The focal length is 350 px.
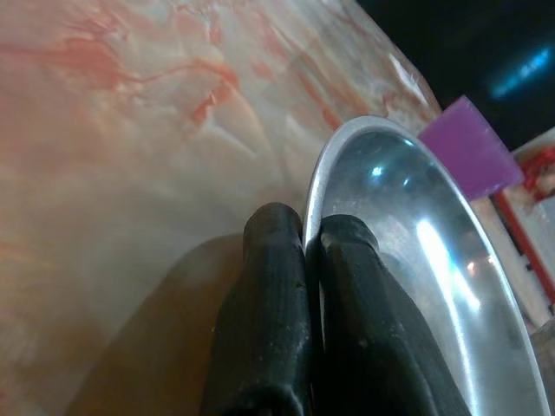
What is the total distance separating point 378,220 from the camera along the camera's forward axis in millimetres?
191

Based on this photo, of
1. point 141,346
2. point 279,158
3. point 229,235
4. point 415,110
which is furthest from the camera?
point 415,110

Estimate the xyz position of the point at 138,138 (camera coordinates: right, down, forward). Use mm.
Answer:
(-56, -27, 136)

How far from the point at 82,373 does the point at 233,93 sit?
159 mm

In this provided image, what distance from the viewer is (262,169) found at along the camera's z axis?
18.2 centimetres

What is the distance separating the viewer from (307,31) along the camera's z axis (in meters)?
0.374

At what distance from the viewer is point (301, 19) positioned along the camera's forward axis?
382 mm

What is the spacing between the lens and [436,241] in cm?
21.5

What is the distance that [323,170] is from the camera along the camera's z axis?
11.2cm

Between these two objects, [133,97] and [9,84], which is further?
[133,97]

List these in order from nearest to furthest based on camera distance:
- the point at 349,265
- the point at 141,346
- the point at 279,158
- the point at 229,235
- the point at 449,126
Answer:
1. the point at 349,265
2. the point at 141,346
3. the point at 229,235
4. the point at 279,158
5. the point at 449,126

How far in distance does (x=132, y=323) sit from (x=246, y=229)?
42 mm

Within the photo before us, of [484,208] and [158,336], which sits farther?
[484,208]

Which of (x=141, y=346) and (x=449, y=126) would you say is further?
(x=449, y=126)

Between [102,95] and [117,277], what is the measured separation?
74 millimetres

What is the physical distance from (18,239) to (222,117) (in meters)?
0.113

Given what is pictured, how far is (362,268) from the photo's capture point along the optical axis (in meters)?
0.071

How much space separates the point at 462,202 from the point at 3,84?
21.9cm

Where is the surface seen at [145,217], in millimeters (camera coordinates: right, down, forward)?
(-47, 3, 120)

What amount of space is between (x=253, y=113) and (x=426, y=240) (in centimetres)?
12.8

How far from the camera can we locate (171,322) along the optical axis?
0.349 feet

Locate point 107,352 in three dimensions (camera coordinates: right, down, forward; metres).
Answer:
(-0.045, 0.037, 0.090)

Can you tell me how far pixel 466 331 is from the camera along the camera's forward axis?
8.29 inches
